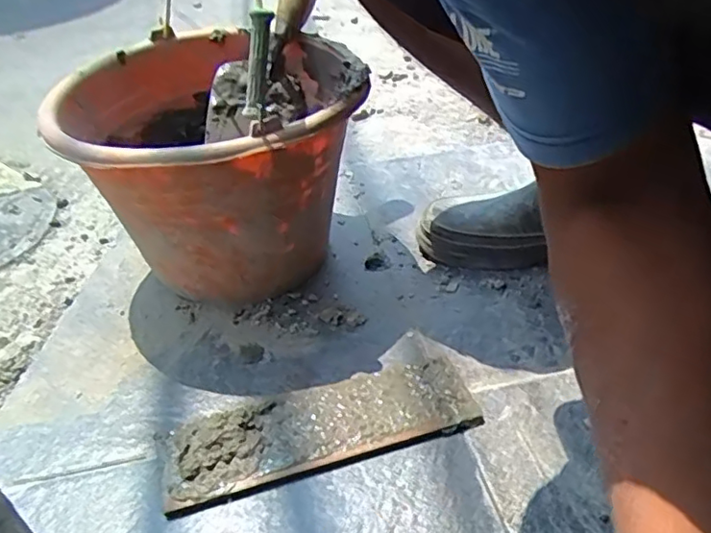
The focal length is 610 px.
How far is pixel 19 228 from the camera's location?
42.61 inches

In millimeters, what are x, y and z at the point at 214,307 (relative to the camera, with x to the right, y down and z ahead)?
(-138, 40, 596)

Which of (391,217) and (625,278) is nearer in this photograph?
(625,278)

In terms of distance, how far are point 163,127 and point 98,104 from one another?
7.5 cm

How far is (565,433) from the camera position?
47.4 centimetres

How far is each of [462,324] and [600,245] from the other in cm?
26.3

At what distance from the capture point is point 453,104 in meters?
1.265

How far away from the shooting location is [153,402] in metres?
0.513

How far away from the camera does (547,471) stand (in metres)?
0.448

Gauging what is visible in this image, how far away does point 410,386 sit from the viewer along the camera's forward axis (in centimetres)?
50.5

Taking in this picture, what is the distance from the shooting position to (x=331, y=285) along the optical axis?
62.0cm

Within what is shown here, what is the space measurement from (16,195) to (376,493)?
1009mm

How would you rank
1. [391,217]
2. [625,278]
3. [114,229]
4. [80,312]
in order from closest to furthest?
[625,278]
[80,312]
[391,217]
[114,229]

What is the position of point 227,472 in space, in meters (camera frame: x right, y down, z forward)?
(-0.094, 0.151, 0.444)

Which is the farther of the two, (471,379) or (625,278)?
(471,379)

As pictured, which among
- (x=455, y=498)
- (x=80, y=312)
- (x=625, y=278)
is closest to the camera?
(x=625, y=278)

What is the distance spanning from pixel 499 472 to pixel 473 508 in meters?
0.037

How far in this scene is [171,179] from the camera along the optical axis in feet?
1.569

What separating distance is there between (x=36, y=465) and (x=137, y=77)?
0.383 meters

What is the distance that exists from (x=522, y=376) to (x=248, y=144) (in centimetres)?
29.6

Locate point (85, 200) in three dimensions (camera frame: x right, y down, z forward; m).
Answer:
(-0.518, -0.127, 1.171)

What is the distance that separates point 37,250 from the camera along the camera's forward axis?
104.3 cm
